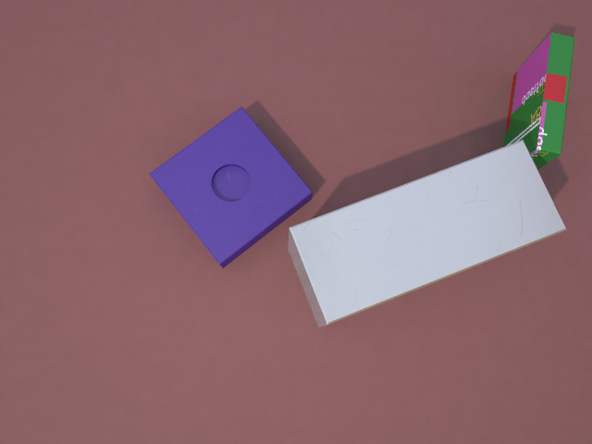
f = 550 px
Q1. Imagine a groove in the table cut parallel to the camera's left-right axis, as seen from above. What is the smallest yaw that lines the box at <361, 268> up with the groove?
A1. 21°

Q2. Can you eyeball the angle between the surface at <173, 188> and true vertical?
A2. 90°

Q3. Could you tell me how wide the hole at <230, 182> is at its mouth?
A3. 2.0 cm

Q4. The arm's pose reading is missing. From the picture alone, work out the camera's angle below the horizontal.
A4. 78°

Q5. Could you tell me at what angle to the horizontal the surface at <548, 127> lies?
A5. 0°

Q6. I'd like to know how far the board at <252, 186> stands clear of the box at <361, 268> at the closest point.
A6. 1.3 cm

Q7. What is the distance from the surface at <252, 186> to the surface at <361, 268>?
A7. 8.1 cm

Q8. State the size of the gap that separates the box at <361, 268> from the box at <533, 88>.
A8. 1.1 cm

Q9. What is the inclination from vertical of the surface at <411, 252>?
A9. 90°

